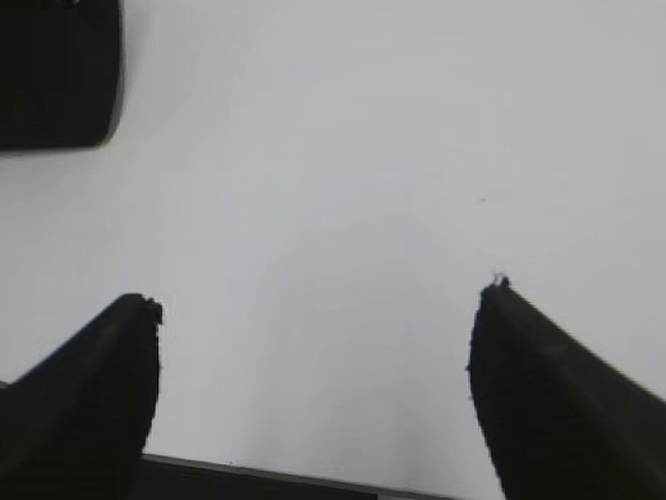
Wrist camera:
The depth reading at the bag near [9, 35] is 317 mm.
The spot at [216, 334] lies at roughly 339 mm from the camera.
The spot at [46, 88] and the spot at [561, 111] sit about 333 mm from each other.
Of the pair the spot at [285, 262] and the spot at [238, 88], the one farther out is the spot at [238, 88].
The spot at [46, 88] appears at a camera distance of 345 mm.
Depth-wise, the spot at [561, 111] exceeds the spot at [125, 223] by 70 mm.
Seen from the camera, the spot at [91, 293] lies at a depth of 344 mm.
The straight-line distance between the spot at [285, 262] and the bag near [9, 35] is 188 mm.
